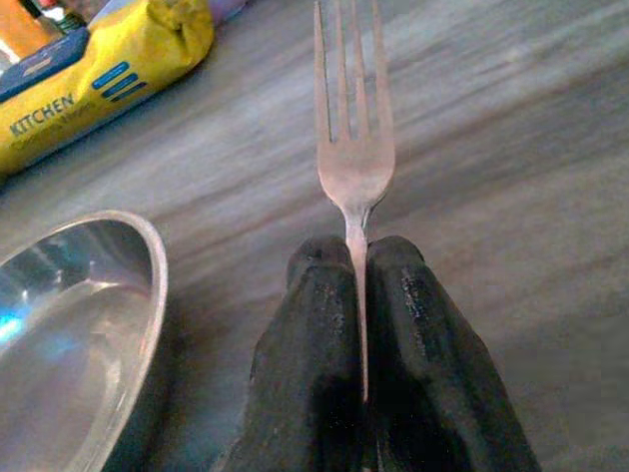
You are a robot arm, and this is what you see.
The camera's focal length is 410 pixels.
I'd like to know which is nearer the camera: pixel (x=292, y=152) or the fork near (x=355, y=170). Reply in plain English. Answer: the fork near (x=355, y=170)
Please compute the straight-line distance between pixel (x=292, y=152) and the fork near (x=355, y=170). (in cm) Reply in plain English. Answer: Estimated: 7.3 cm.
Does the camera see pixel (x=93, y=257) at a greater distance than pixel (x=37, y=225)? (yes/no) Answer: no
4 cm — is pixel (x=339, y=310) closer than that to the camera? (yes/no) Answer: no
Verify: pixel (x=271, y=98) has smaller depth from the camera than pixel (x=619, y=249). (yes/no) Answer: no
